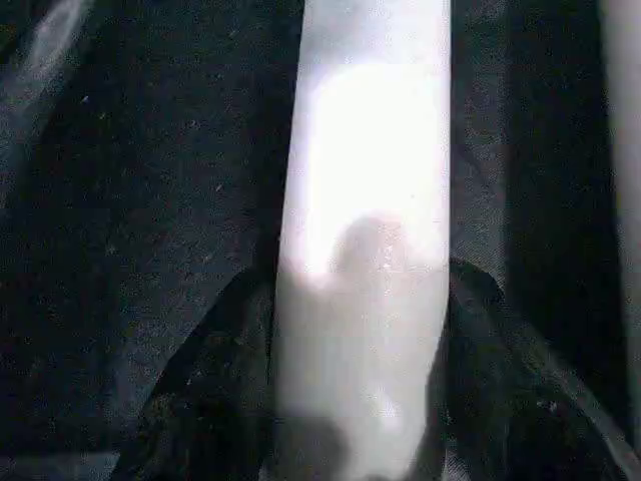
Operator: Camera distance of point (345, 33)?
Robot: approximately 0.097 meters
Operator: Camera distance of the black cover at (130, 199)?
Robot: approximately 0.138 meters
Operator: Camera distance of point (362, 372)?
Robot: approximately 0.079 meters
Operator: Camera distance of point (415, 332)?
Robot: approximately 0.082 meters
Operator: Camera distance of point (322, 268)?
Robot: approximately 0.084 meters
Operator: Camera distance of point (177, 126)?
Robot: approximately 0.141 meters
